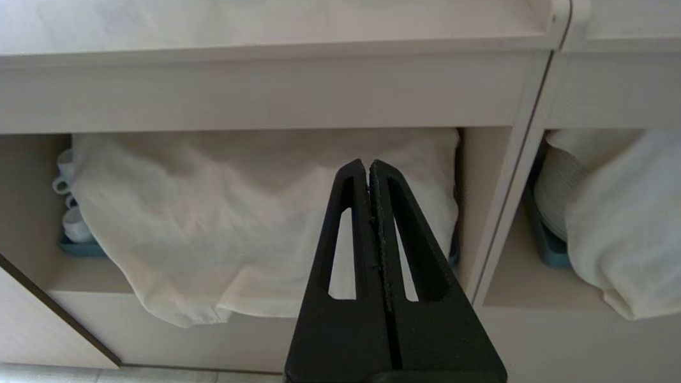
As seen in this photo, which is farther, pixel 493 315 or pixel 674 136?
pixel 493 315

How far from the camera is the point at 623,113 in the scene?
42.1cm

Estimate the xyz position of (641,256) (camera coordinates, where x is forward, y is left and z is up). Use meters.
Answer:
(0.690, -0.494, -0.106)

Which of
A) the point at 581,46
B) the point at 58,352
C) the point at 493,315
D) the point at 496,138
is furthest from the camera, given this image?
the point at 58,352

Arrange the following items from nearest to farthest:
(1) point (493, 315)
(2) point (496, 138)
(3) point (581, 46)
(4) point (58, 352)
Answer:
(3) point (581, 46)
(2) point (496, 138)
(1) point (493, 315)
(4) point (58, 352)

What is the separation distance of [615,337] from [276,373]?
0.741 m

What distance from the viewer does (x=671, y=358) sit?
0.822 m

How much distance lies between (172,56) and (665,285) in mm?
807

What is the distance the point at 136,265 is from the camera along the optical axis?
774 mm

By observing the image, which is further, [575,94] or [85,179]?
[85,179]

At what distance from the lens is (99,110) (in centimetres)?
46.6

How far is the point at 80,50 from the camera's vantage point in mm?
410

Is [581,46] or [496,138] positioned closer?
[581,46]

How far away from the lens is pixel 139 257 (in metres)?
0.779

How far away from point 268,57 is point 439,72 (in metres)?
0.163

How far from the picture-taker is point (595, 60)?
0.381 m

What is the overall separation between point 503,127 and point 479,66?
0.368ft

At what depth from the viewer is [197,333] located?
89.2 centimetres

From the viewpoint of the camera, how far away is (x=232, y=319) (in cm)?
82.5

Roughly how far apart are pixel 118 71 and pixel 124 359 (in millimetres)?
905

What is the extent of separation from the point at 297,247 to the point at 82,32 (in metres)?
0.441

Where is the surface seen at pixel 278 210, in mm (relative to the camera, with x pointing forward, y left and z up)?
(706, 104, -31)

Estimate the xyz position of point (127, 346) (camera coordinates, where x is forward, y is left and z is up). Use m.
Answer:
(0.985, 0.507, -0.371)
